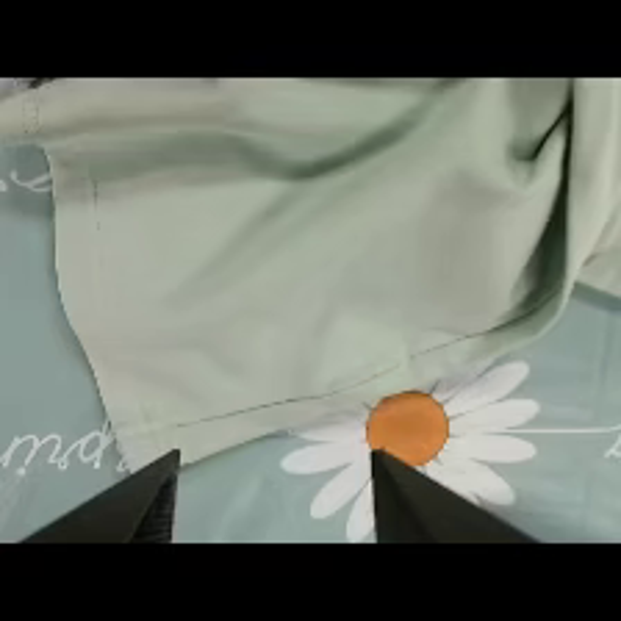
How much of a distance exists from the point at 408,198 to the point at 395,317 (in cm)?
5.3

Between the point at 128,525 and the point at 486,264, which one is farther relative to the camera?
the point at 486,264

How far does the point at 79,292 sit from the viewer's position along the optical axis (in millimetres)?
286

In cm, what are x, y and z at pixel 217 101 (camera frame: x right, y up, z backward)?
(-2.2, 10.3, -26.7)

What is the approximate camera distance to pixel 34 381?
29.4 cm

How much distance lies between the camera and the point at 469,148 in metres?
0.271

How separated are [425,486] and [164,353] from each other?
160 mm

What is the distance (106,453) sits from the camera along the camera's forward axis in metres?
0.303

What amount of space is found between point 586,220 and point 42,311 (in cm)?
24.4

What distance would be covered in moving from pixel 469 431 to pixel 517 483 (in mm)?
35

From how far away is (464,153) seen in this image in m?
0.272

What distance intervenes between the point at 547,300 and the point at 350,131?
11.6cm

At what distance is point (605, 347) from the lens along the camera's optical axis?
0.952ft

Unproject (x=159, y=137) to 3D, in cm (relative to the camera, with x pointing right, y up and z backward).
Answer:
(-4.7, 8.9, -27.1)

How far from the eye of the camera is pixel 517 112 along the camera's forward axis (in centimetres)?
26.8

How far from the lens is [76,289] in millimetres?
285

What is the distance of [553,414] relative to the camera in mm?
297

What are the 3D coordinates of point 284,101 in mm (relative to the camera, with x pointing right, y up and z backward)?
(6, 103, -267)

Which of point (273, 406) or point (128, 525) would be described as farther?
point (273, 406)

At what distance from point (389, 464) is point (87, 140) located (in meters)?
0.188
